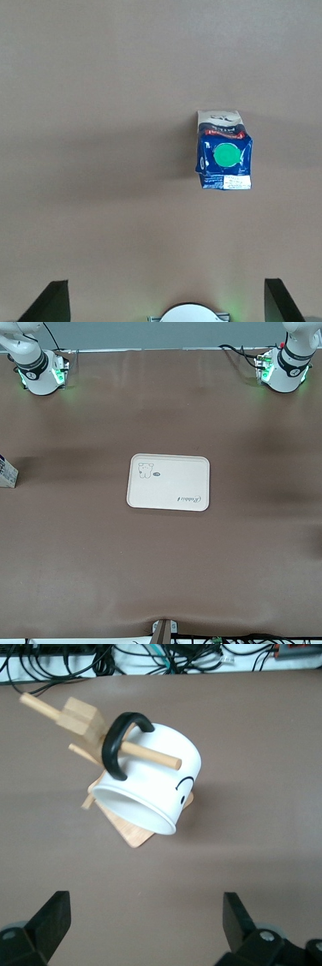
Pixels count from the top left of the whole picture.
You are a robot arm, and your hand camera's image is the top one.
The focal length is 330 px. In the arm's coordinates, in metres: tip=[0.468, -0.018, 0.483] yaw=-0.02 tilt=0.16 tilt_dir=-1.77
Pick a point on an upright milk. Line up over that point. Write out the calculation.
Upright milk: at (224, 160)
Going straight down, the gripper lands at: (187, 126)
Offset right in the picture ≈ 0.054 m
Offset up in the picture ≈ -0.012 m
Picture right, in the arm's axes = (cos(yaw), sin(yaw)) = (cos(-0.02), sin(-0.02)) = (1.000, -0.020)
Picture up, in the arm's axes = (-sin(yaw), cos(yaw)) = (0.020, 1.000)
Move = offset right × picture right + offset up × picture up = 0.054 × (1.000, -0.020) + (-0.012) × (0.020, 1.000) = (0.054, -0.013) m
Target = tip + move = (0.468, -0.018) + (0.054, -0.013) = (0.522, -0.031) m
Length of the move = √(0.054² + (-0.013)²) = 0.056 m
Lined up already (within 0.02 m)? 0.056 ≥ 0.02, so no
